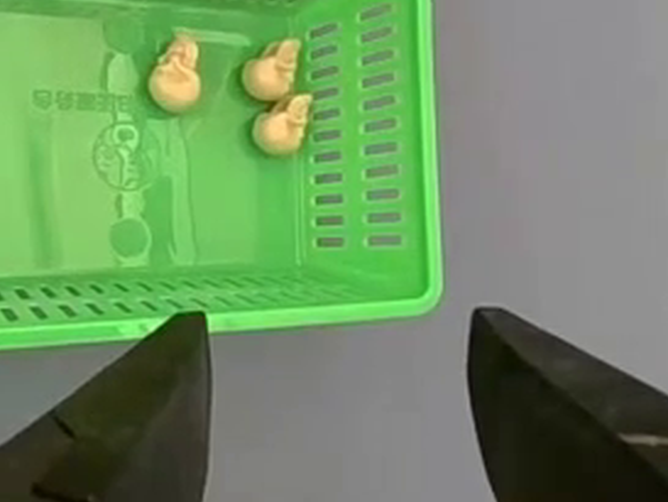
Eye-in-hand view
Operator: Can you tell if pixel (x=123, y=393) is more than 5.1 inches away from the camera? True or false?
Robot: False
Operator: Does pixel (x=40, y=307) or pixel (x=309, y=96) sit farther from the camera? Tell me briefly.
Robot: It would be pixel (x=309, y=96).
Operator: depth from camera for pixel (x=307, y=383)
Use inches. Tell me briefly.
Robot: About 10.8 inches.
Operator: Distance of pixel (x=50, y=241) from the lens, in inches? Tell me briefly.
Robot: Roughly 9.0 inches.
Operator: What distance separates pixel (x=3, y=11) from the camera, in inches? Tell me briefly.
Robot: The camera is 8.7 inches from pixel (x=3, y=11).
Operator: need distance pixel (x=40, y=307) to pixel (x=123, y=393)
Use inches. Tell me briefly.
Robot: Roughly 5.2 inches.
Operator: How far away from the viewer does pixel (x=431, y=192) sit, in inches? Tell me briefly.
Robot: 9.2 inches from the camera.
Operator: Estimate, in the real 3D scene, the distance from pixel (x=307, y=383) to pixel (x=50, y=241). Use inches. Tell me briefly.
Robot: About 3.9 inches, straight-line.
